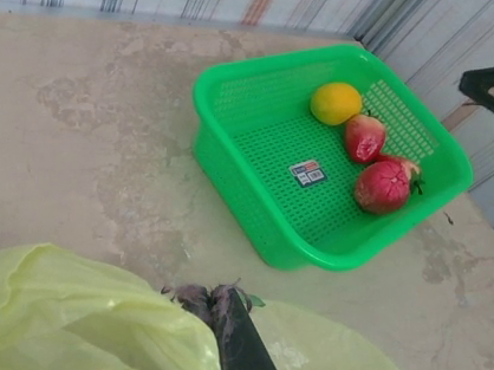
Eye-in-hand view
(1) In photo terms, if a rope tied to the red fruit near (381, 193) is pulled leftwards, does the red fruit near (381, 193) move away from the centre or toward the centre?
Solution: toward the centre
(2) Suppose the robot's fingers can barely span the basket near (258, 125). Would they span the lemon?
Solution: yes
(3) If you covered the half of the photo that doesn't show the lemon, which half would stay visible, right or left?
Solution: right
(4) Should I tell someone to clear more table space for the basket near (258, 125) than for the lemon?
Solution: yes
